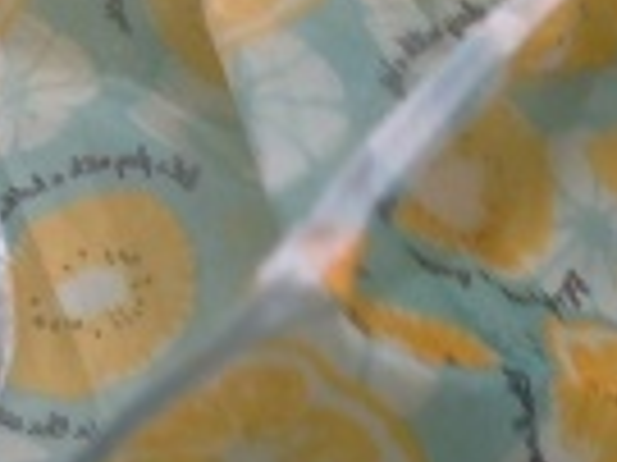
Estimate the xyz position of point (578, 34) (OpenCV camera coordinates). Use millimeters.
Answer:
(54, -39, 194)

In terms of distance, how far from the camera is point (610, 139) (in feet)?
0.68

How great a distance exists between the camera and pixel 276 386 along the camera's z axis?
14.3 cm

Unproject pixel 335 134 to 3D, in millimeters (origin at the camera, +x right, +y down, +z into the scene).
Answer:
(5, -17, 178)

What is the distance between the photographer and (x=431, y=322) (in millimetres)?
154

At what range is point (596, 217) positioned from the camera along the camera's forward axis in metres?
0.20

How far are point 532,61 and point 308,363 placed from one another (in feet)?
0.28

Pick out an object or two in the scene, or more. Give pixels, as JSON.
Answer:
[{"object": "bag", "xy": [381, 253]}]

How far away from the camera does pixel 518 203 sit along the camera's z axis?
0.20 metres

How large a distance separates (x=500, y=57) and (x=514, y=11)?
10mm

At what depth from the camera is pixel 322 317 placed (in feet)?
0.45

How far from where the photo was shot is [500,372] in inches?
6.05

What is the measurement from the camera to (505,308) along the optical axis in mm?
176
